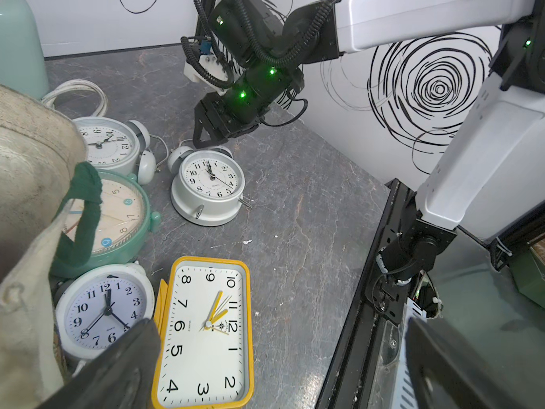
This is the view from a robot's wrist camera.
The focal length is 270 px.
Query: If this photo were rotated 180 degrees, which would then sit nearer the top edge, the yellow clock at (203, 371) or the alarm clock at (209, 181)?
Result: the yellow clock
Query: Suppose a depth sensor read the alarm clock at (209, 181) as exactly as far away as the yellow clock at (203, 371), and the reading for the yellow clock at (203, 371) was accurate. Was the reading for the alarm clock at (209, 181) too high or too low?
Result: too low
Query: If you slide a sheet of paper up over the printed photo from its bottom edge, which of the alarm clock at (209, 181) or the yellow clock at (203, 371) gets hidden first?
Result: the yellow clock
